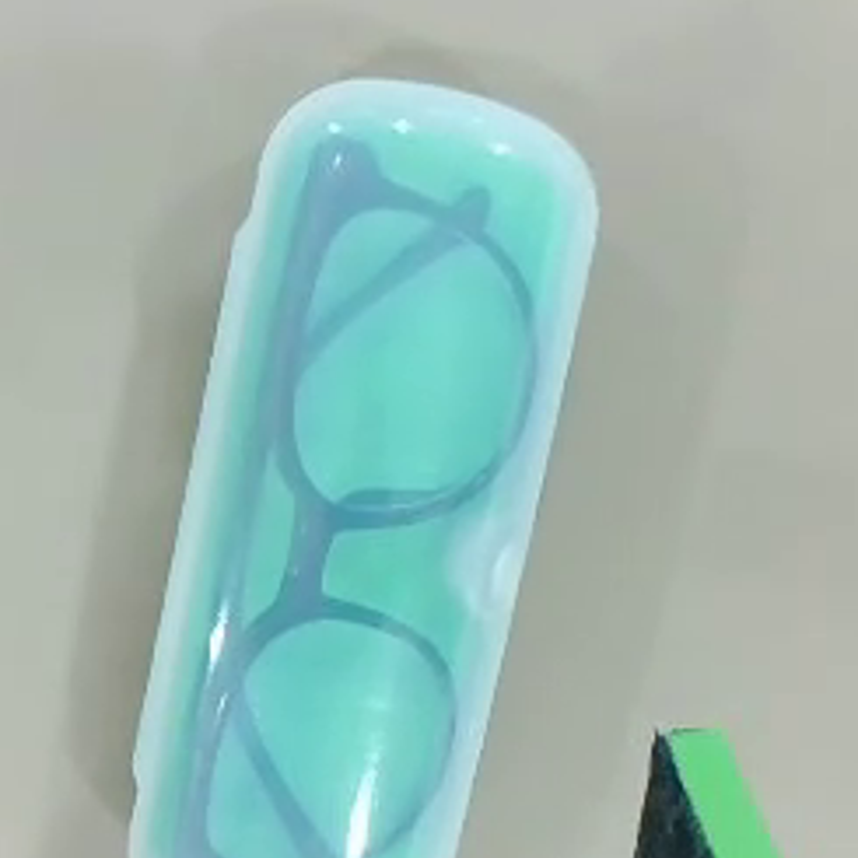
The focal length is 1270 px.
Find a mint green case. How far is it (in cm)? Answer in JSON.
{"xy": [414, 246], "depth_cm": 21.5}
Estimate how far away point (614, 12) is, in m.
0.24
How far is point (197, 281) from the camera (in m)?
0.23
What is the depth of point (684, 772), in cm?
12.4
